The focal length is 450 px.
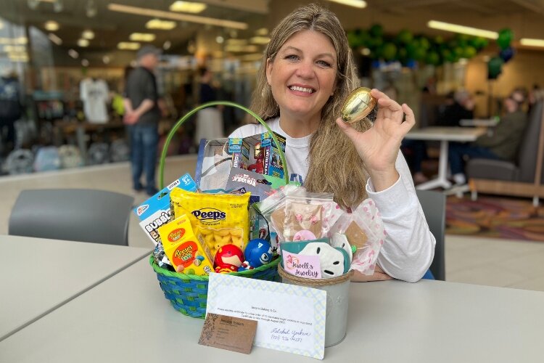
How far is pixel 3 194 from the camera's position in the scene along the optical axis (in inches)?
222

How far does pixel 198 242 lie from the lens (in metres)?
0.91

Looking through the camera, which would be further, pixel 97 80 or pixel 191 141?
pixel 191 141

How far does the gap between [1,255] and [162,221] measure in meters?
0.73

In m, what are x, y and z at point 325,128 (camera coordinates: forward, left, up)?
(1.41, -0.17, 0.17)

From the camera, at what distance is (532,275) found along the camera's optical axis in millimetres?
3020

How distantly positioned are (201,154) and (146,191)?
4.40m

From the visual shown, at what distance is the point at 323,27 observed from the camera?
4.25 feet

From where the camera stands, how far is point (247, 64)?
9.40m

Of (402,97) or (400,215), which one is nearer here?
(400,215)

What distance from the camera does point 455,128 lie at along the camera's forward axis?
682 cm

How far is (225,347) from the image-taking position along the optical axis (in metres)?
0.84

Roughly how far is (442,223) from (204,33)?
8083 mm

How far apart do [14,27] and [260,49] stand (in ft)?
15.2

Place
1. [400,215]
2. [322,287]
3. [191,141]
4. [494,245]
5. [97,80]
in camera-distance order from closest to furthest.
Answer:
[322,287], [400,215], [494,245], [97,80], [191,141]

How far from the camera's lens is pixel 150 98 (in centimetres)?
500

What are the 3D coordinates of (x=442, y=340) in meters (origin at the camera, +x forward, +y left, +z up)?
(0.87, -0.33, -0.30)

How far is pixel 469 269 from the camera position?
3.12m

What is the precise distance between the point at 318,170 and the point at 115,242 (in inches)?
35.8

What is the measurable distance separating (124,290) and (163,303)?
14 centimetres

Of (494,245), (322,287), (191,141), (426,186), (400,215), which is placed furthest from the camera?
(191,141)

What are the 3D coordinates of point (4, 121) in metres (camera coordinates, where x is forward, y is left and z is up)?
(6.45, 3.80, 0.85)
